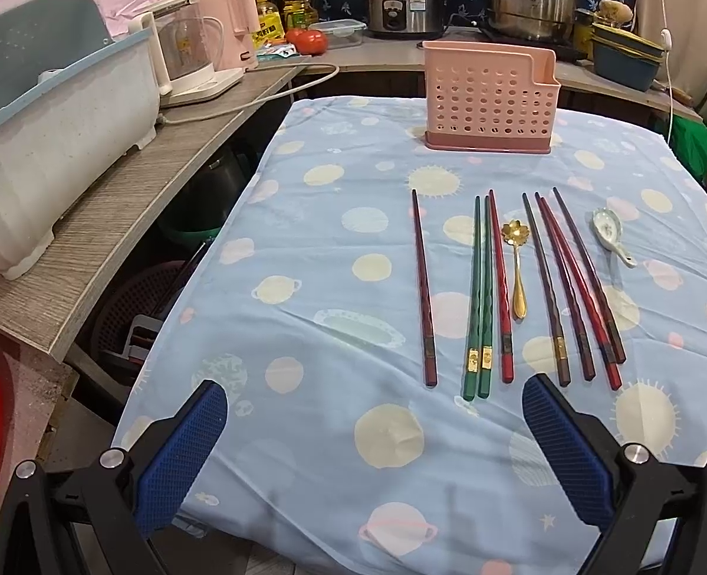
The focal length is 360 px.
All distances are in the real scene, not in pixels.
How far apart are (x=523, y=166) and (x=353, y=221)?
0.244m

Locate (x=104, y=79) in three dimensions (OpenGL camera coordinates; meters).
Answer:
(-0.325, 0.259, -0.325)

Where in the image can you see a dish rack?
(29, 138)

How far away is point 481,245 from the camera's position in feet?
1.090

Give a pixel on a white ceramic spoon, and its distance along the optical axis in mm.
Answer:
[611, 235], 319 mm

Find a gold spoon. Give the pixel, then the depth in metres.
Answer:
(517,268), 0.308 metres

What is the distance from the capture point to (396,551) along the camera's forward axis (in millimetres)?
173

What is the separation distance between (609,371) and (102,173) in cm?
60.7

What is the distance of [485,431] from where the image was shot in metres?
0.217

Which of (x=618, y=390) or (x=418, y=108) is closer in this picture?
(x=618, y=390)

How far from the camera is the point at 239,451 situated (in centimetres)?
22.5

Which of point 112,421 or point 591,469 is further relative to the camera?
point 112,421

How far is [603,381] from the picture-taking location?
22.2 centimetres

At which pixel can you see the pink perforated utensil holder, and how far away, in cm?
[489, 105], 40.6 cm

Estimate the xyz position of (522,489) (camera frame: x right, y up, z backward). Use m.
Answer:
(0.104, -0.129, -0.185)

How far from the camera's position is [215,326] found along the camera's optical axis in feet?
0.998

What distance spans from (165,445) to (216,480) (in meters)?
0.174

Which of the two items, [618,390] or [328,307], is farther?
[328,307]

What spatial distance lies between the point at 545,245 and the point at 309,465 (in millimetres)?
290

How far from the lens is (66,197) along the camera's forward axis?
33.1cm

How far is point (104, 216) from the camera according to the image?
0.342 metres
